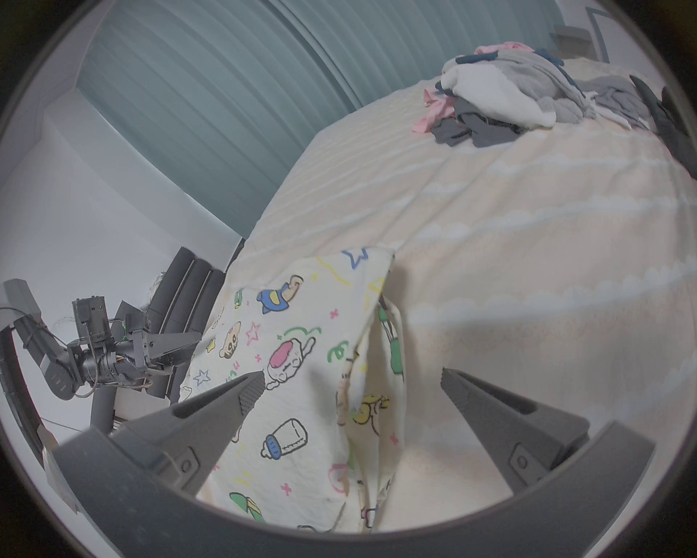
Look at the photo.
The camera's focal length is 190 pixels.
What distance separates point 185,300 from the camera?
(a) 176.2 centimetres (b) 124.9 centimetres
b

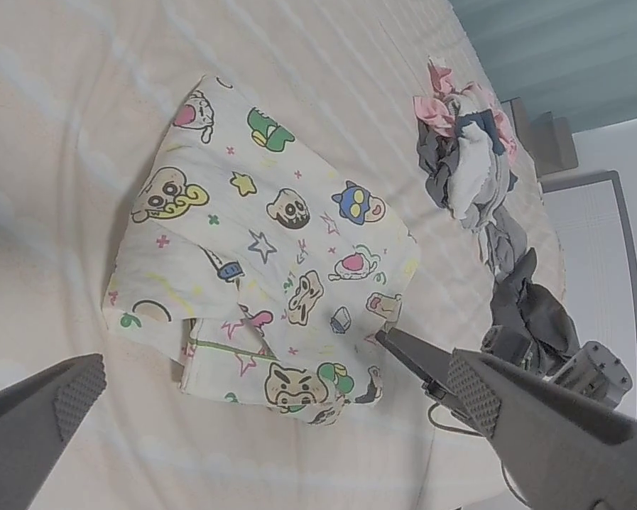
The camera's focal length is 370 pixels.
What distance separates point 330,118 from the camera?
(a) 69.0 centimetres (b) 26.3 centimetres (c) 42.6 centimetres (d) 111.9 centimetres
c

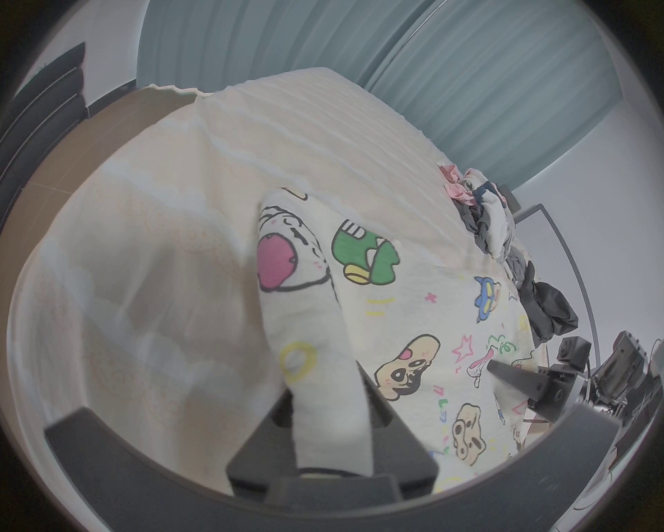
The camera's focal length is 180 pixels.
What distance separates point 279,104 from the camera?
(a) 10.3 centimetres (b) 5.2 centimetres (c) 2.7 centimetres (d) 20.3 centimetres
d

